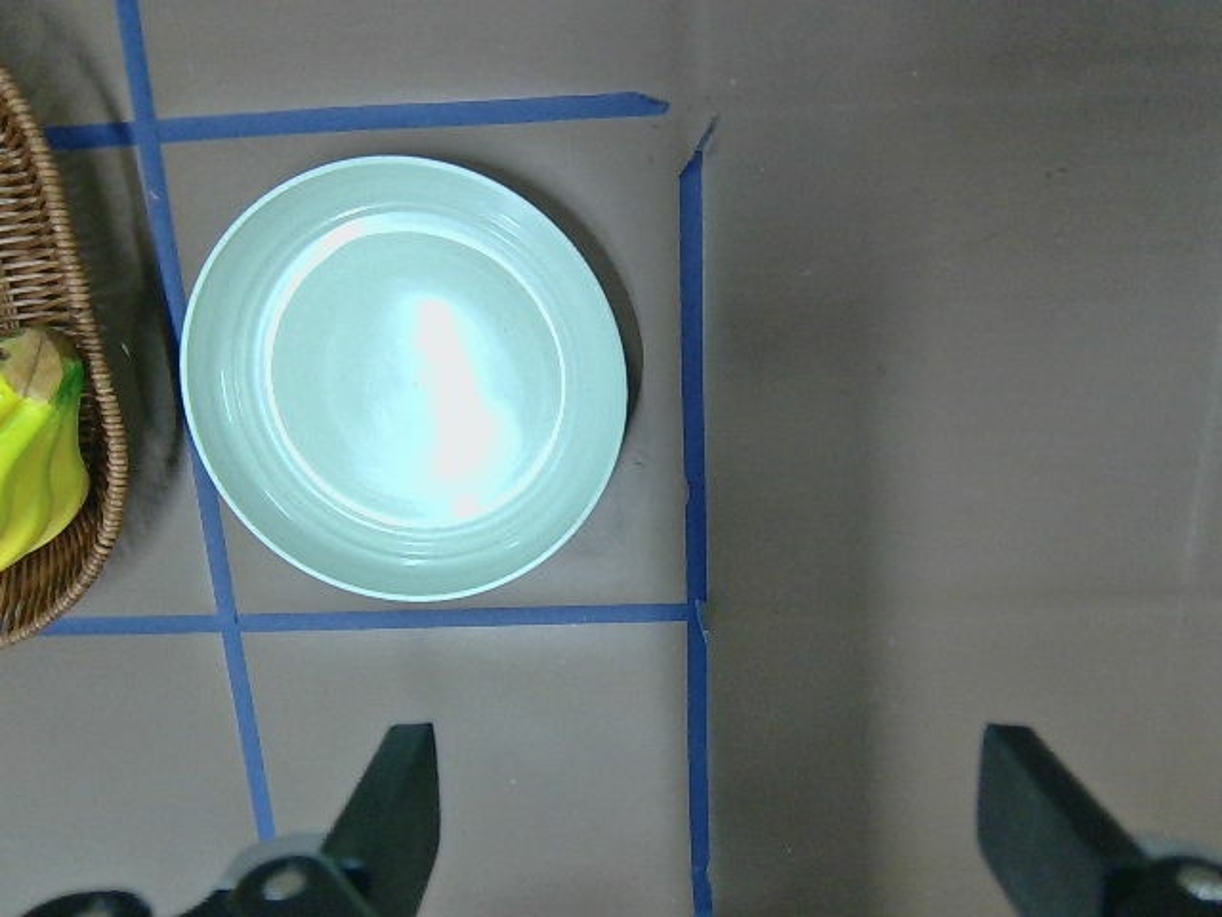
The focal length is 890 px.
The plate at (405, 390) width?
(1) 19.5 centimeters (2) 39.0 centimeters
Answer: (1)
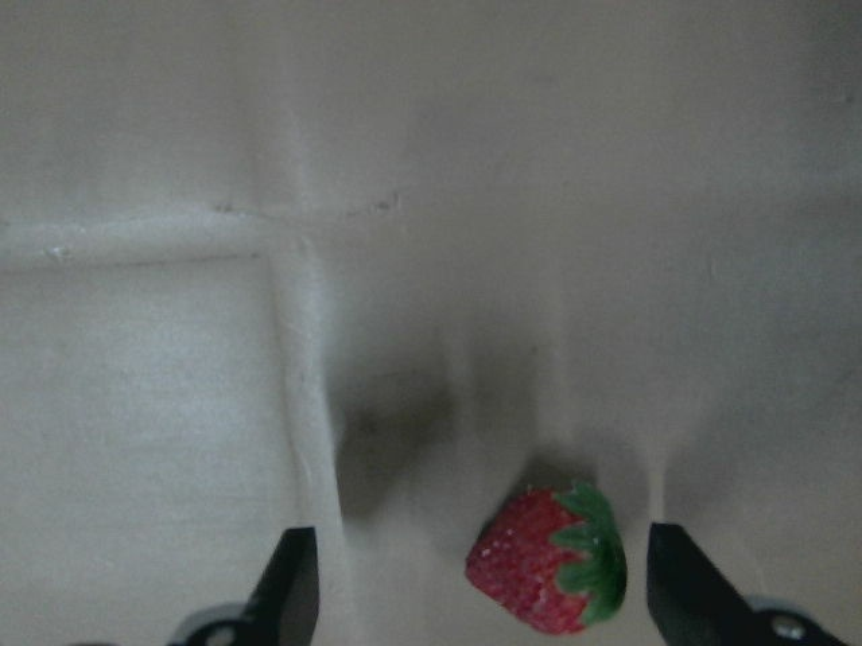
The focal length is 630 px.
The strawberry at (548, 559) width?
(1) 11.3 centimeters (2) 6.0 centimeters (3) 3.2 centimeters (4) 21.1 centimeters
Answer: (3)
